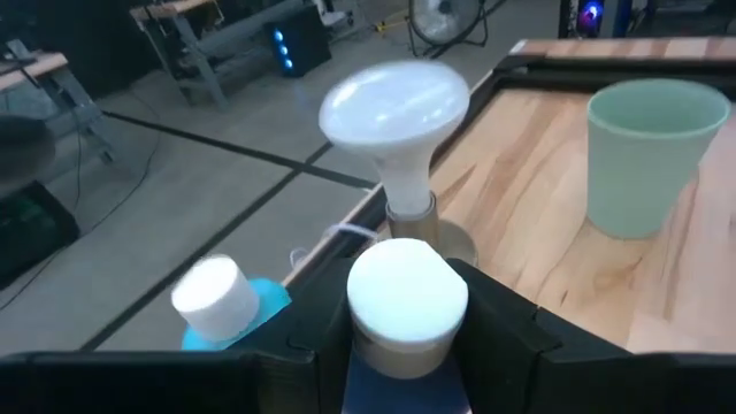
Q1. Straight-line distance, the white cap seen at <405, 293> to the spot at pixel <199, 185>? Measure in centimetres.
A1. Approximately 248.8 cm.

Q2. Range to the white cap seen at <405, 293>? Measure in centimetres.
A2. Approximately 8.3 cm.

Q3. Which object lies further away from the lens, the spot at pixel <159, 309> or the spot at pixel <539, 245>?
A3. The spot at pixel <159, 309>.

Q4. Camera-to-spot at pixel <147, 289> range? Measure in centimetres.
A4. Approximately 170.8 cm.

